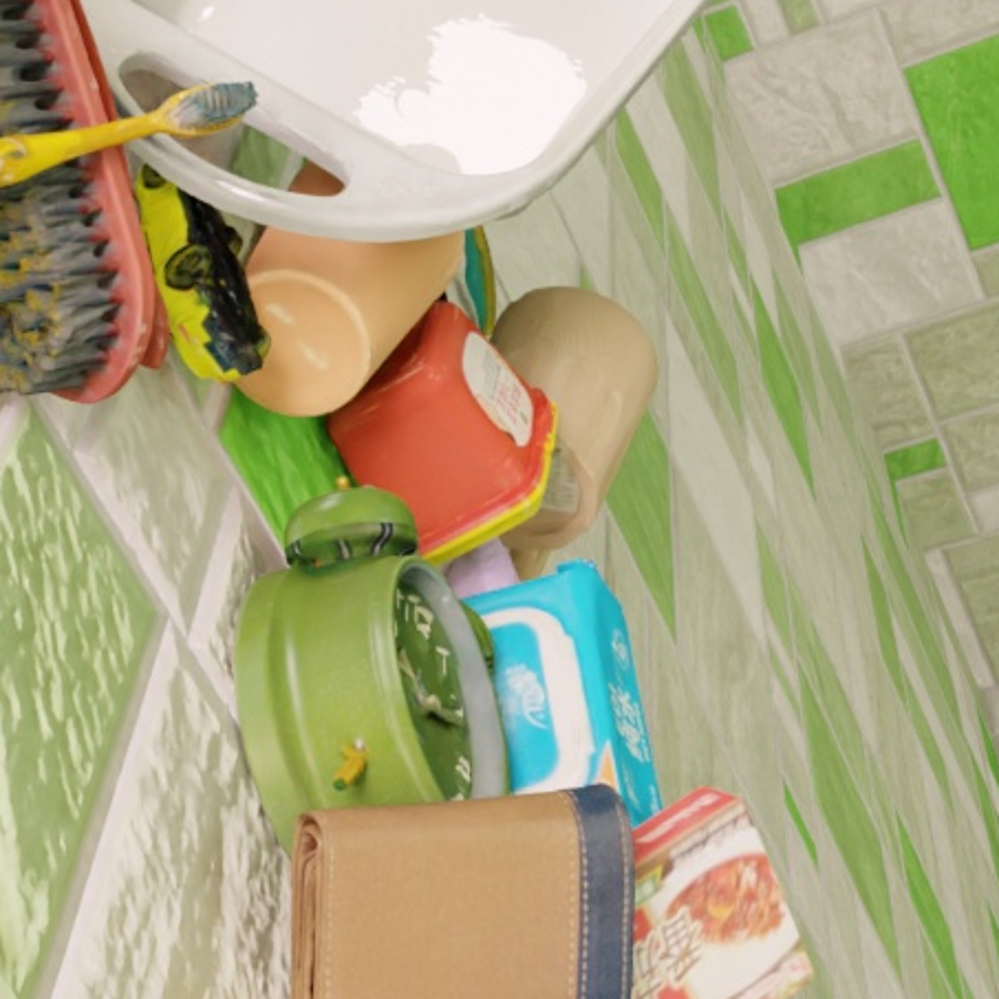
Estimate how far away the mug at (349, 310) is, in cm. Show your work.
Endpoints: (245, 267), (463, 267)
Actual size ≈ 8.4 cm
Apparent size = 463 - 245 = 218 px
Focal length ≈ 2020 px
Distance = focal length * actual size / apparent size = 2020 * 8.4 / 218 = 77.8 cm
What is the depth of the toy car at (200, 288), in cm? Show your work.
Endpoints: (149, 167), (210, 380)
Actual size ≈ 7.7 cm
Apparent size = sqrt((210 - 149)^2 + (380 - 167)^2) = 222 px
Distance = focal length * actual size / apparent size = 2020 * 7.7 / 222 = 70.1 cm
